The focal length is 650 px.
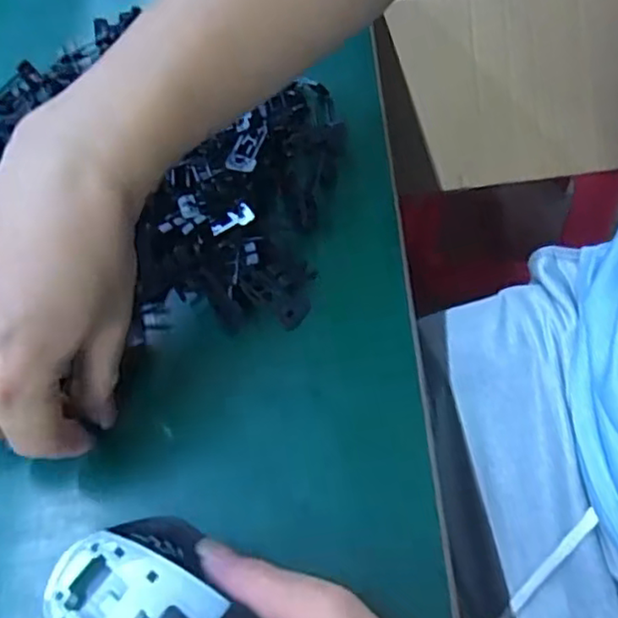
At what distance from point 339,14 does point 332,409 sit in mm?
205

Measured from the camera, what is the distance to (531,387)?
409mm

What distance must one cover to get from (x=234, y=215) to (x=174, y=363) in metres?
0.093

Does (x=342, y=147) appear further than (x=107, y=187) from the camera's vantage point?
Yes

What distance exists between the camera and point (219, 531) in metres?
0.316

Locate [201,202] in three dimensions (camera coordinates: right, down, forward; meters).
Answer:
(-0.064, -0.065, 0.387)

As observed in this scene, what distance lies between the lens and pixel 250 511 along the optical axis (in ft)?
1.052

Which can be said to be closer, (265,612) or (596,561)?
(265,612)

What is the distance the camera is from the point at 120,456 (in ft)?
1.114

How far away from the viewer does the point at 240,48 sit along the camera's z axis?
0.295m

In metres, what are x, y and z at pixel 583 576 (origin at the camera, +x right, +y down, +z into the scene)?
(0.156, 0.149, 0.381)

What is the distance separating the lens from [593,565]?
1.246ft

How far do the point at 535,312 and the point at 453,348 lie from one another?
0.203 feet

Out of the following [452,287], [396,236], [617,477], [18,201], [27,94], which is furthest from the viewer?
[452,287]

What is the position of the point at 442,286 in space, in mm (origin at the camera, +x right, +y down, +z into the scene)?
(197, -36, 946)

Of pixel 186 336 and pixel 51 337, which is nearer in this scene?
pixel 51 337

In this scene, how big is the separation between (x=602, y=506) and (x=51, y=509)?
290 millimetres

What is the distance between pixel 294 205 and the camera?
40.5cm

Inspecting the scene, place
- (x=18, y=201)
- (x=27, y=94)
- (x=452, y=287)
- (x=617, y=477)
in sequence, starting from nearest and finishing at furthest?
(x=18, y=201), (x=617, y=477), (x=27, y=94), (x=452, y=287)

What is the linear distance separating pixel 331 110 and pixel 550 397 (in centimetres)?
23.6

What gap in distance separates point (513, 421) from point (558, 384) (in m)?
0.036

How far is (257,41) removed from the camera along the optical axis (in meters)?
0.298

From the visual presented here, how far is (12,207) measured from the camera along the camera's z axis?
26.0 centimetres
